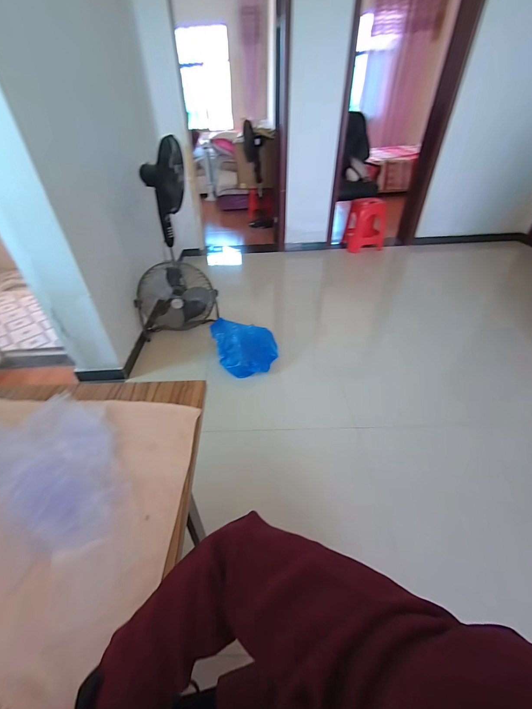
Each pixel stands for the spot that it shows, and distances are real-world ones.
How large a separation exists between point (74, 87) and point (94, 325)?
1.03 meters

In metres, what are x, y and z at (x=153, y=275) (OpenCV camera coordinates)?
(-0.723, -0.489, 1.789)

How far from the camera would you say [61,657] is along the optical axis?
0.30 metres

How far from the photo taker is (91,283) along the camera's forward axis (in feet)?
4.60

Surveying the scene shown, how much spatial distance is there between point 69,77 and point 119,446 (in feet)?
5.22

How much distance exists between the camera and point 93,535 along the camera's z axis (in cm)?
38.9

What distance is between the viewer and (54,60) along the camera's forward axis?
3.637 ft

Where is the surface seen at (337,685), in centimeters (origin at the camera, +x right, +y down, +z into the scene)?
(4.1, 19.8, 17.2)

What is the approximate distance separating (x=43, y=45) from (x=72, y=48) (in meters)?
0.16

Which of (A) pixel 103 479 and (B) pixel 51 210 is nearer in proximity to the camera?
(A) pixel 103 479

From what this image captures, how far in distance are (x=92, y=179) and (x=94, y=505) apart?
61.01 inches

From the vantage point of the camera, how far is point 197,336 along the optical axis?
2057mm

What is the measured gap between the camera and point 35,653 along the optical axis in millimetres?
304

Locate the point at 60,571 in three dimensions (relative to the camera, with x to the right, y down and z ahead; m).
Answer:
(-0.272, 0.285, 0.355)

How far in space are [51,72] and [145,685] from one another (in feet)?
5.86

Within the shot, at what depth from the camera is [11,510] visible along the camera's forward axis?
372 mm

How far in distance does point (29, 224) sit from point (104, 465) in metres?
1.23

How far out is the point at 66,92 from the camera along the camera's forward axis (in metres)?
1.18

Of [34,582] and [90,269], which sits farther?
[90,269]

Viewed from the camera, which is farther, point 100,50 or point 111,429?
point 100,50

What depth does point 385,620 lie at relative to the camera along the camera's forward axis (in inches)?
6.96

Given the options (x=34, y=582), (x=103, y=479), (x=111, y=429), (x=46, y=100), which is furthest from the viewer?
(x=46, y=100)

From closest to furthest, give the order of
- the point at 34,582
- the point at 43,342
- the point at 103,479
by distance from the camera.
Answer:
the point at 34,582, the point at 103,479, the point at 43,342
